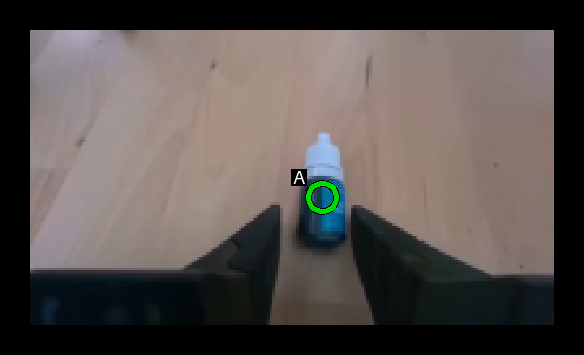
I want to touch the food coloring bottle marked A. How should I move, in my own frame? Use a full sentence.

To bring the fingertips to the food coloring bottle marked A, the gripper must move 0.1 cm to the right, 1.5 cm up and 0.7 cm back.

